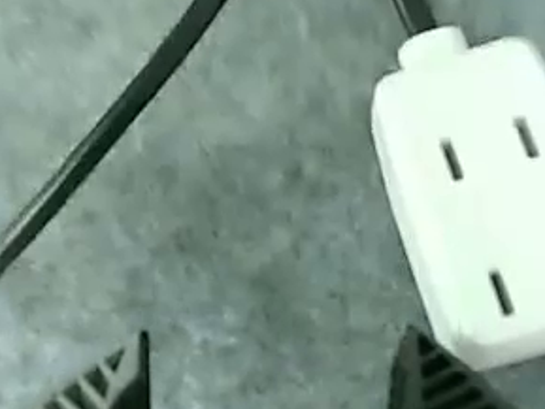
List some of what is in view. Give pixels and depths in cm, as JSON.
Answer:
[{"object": "white two-outlet socket", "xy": [506, 219], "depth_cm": 12.1}]

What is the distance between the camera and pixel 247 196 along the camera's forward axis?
0.138 m

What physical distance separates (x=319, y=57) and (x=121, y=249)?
0.045m

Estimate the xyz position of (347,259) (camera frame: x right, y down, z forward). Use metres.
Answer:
(0.012, 0.009, 0.139)

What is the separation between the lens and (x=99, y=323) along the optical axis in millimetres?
140

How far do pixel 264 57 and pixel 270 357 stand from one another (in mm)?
49

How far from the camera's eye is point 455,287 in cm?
12.2

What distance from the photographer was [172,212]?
13.8 cm

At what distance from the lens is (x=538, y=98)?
0.121m

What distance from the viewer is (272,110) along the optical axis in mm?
137

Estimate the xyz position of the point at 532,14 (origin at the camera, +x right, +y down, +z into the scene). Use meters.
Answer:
(0.040, -0.029, 0.135)

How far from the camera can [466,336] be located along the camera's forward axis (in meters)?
0.122

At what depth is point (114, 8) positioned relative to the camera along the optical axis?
13.7 centimetres

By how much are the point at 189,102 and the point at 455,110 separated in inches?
1.64

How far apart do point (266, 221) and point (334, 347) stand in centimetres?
2.3
